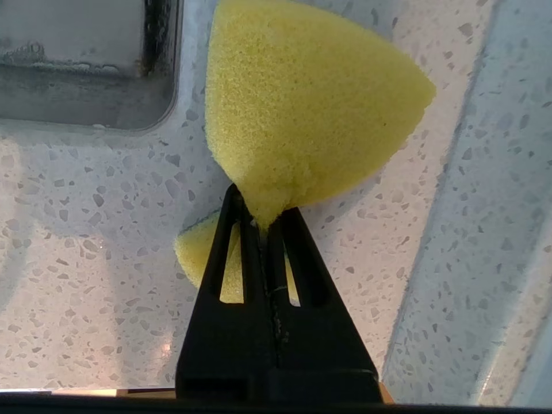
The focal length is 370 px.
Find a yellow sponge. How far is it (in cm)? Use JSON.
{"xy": [319, 95], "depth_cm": 10.8}
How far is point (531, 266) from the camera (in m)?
0.111
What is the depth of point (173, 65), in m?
0.128
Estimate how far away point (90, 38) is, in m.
0.127
